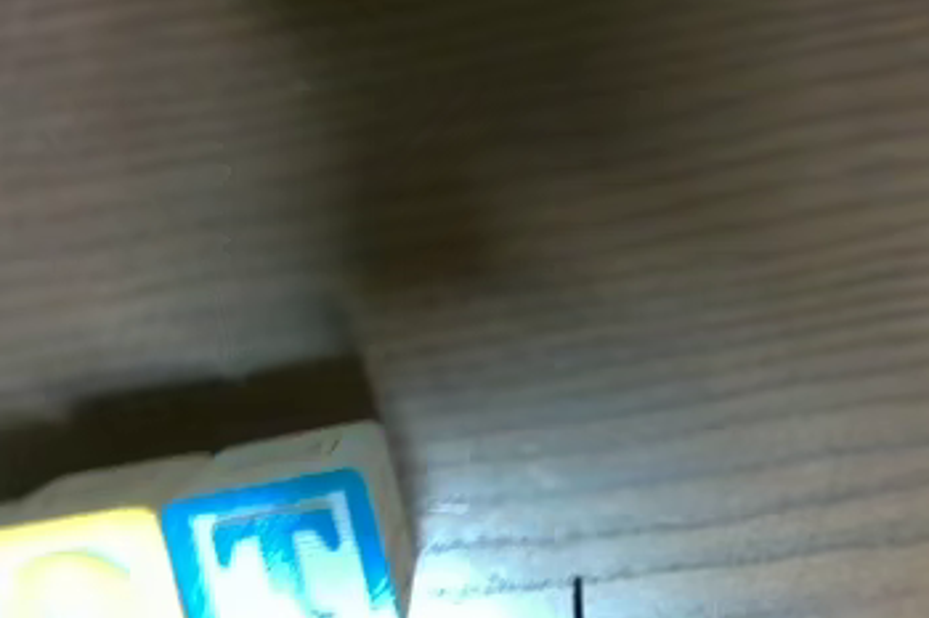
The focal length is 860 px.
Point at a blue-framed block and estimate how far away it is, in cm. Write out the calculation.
Location: (285, 584)
Edge pixels: (184, 600), (382, 548)
Span in pixels = √((382 - 184)² + (600 - 548)²) = 205 px
True span ≈ 2.9 cm
Depth = focal length · true span / span in pixels = 860 · 2.9 / 205 = 12.2 cm
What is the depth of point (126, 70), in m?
0.14
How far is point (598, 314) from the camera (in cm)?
15.3
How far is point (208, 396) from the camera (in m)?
0.15
